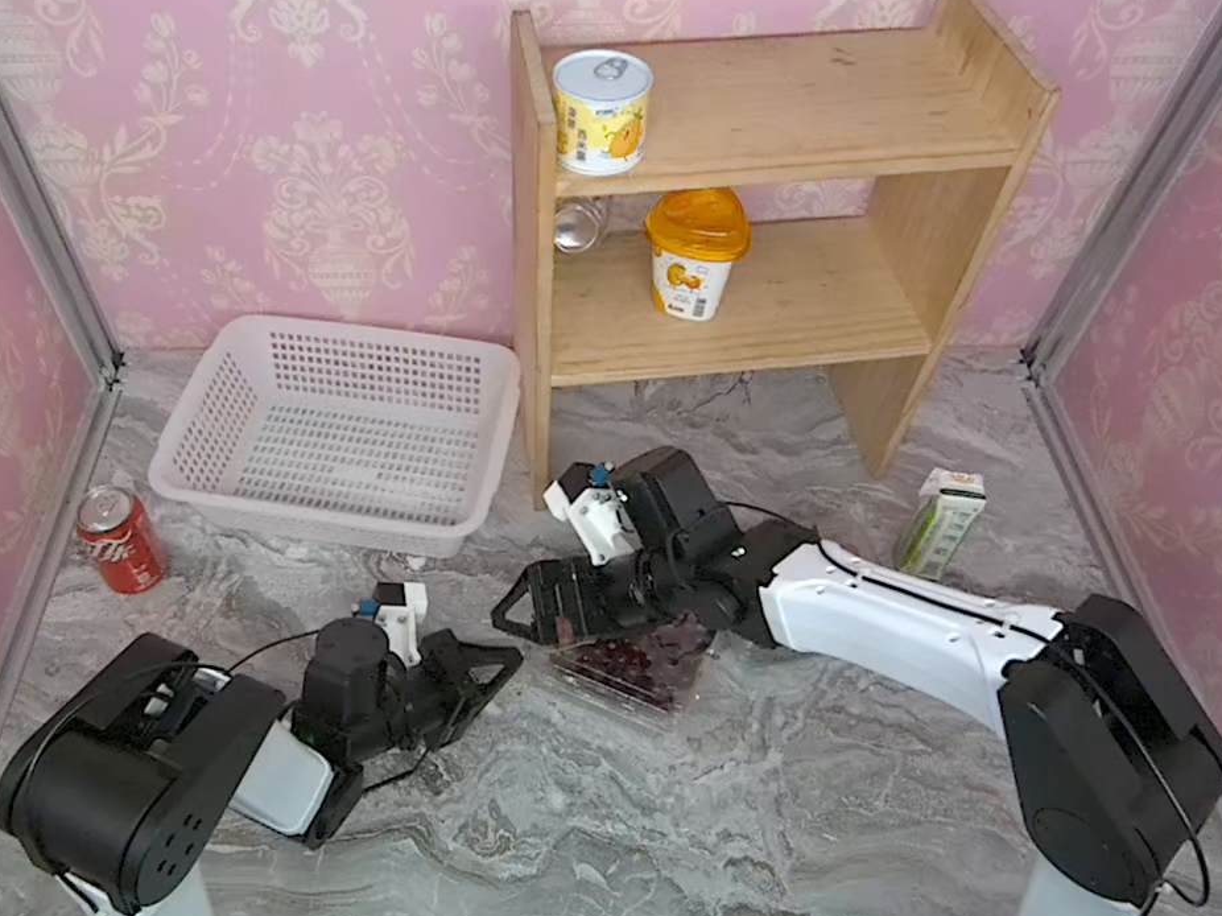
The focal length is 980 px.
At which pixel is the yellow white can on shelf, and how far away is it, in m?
(602, 120), 0.724 m
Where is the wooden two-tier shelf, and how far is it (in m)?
(733, 207), 0.910 m
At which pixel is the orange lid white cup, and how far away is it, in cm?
(694, 238), 89.4 cm
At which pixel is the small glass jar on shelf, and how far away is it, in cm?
(578, 221), 96.4 cm
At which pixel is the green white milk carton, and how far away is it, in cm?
(950, 502), 92.6 cm
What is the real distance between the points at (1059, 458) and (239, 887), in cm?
99.5
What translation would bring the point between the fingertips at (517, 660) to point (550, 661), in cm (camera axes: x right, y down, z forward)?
3.2, 0.9, 3.7
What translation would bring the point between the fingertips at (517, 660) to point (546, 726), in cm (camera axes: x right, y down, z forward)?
2.7, 6.6, 1.7
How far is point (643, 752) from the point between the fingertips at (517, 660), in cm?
14.5
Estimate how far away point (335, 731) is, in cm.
74.2
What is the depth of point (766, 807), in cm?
87.6
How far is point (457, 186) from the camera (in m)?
1.07
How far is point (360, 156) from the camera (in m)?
1.05
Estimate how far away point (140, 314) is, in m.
1.23
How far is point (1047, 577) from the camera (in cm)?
103.2
